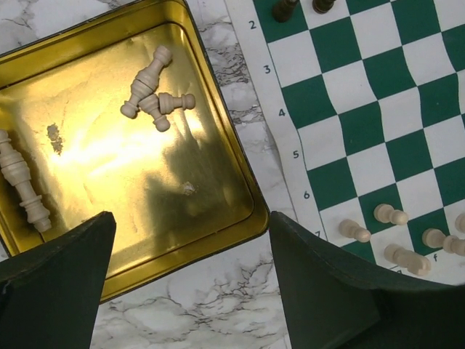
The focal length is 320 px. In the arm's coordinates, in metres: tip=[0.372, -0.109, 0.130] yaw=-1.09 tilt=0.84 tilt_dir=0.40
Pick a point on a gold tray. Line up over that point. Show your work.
Gold tray: pixel (170, 178)
Going straight down, the gripper lands at: (184, 196)
Error right in the image ≈ -0.011 m
Error up in the image ≈ 0.015 m
Image right, in the arm's axes = (cos(yaw), sin(yaw)) = (cos(-1.09), sin(-1.09)) = (0.462, -0.887)
Image up, in the arm's axes = (-sin(yaw), cos(yaw)) = (0.887, 0.462)
Move = error right × image right + error up × image up = -0.011 × (0.462, -0.887) + 0.015 × (0.887, 0.462) = (0.008, 0.017) m
Goal = tip + move = (0.372, -0.109) + (0.008, 0.017) = (0.380, -0.092) m
Distance to move = √(0.008² + 0.017²) = 0.019 m
Lined up before moving (within 0.02 m)? 0.019 < 0.02, so yes
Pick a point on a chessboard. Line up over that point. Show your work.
Chessboard: pixel (381, 73)
Going straight down, the gripper lands at: (184, 196)
Error right in the image ≈ 0.165 m
Error up in the image ≈ 0.103 m
Image right, in the arm's axes = (cos(yaw), sin(yaw)) = (cos(-1.09), sin(-1.09)) = (0.462, -0.887)
Image up, in the arm's axes = (-sin(yaw), cos(yaw)) = (0.887, 0.462)
Move = error right × image right + error up × image up = 0.165 × (0.462, -0.887) + 0.103 × (0.887, 0.462) = (0.168, -0.099) m
Goal = tip + move = (0.372, -0.109) + (0.168, -0.099) = (0.540, -0.208) m
Distance to move = √(0.168² + (-0.099)²) = 0.195 m
Lined up before moving (within 0.02 m)? 0.195 ≥ 0.02, so no
